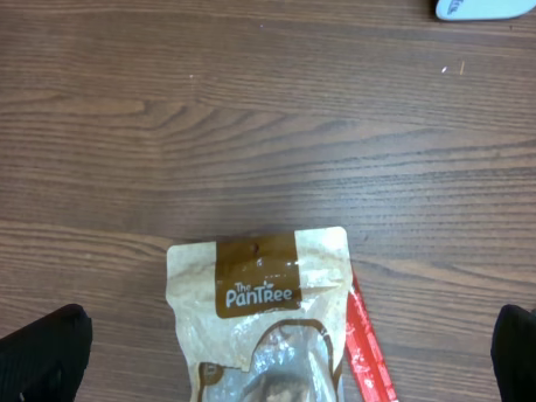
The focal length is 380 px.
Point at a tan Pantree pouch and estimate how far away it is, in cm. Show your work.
Location: (257, 290)
Endpoints: (175, 314), (345, 314)
Apparent span = 345 - 175 = 170 px
Actual span ≈ 14.2 cm
Distance = focal length · actual span / apparent span = 380 · 14.2 / 170 = 31.7 cm
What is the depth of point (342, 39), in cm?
35.3
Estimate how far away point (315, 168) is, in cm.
34.1
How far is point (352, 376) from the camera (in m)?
0.32
